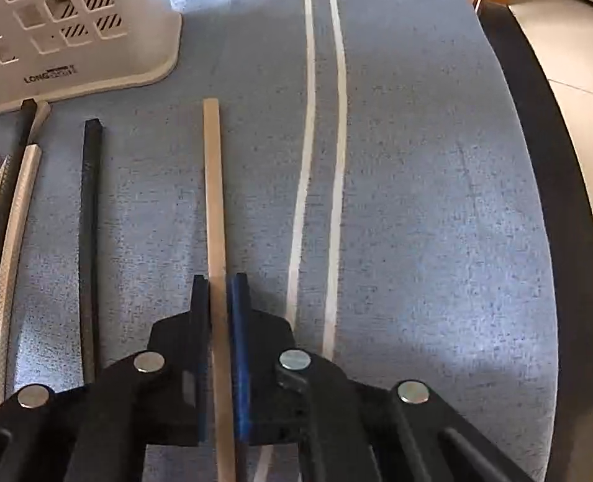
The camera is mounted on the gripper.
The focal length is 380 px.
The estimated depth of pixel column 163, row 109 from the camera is 16.0 centimetres.
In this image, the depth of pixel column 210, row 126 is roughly 15.2 centimetres.
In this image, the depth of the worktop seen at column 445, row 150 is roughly 15.0 centimetres.
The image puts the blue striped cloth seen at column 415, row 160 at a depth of 14.8 centimetres.
